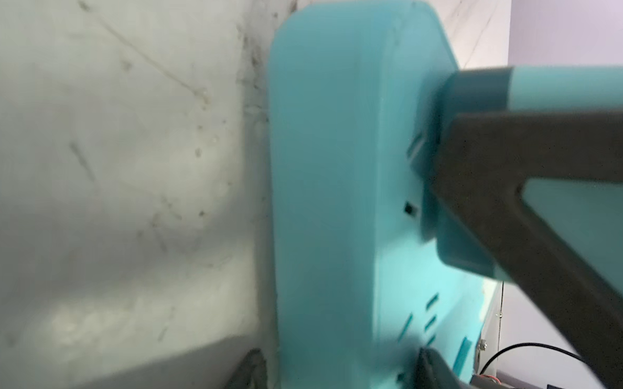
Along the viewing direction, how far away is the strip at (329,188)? 7.2cm
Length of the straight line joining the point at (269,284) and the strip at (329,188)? 4.3cm
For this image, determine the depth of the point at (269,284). 10.4cm
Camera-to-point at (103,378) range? 7.1cm
